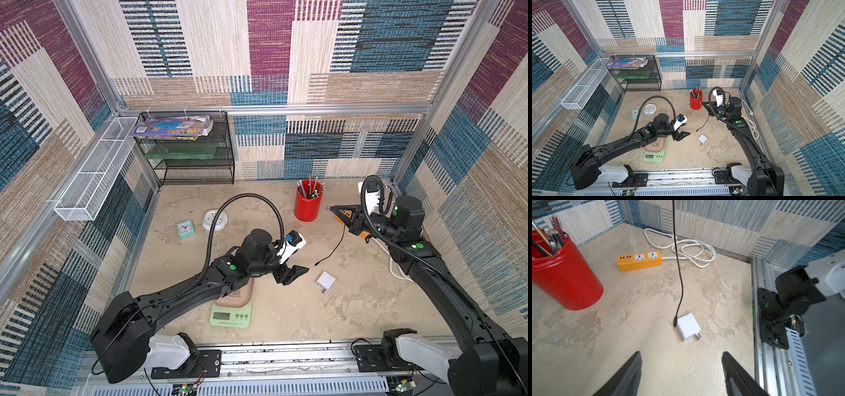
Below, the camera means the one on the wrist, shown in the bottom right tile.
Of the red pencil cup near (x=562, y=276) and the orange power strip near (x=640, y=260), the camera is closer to the red pencil cup.
